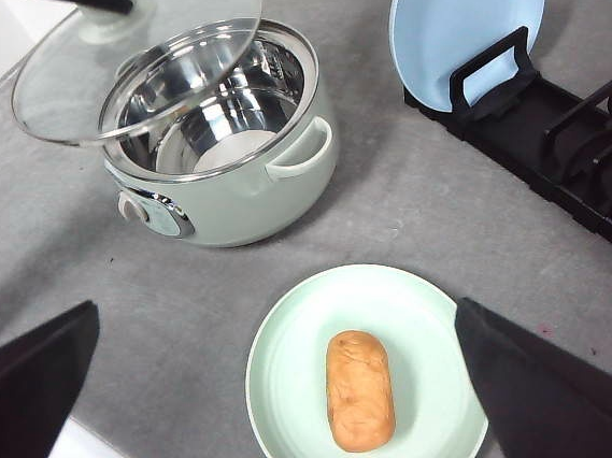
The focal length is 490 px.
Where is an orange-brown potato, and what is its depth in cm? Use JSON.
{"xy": [359, 388], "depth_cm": 37.2}
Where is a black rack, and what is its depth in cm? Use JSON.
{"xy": [549, 134], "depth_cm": 44.0}
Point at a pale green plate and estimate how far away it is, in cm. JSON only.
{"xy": [388, 302], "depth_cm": 45.2}
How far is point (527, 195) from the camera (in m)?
0.489
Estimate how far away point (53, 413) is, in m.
0.093
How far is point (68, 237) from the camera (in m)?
0.610
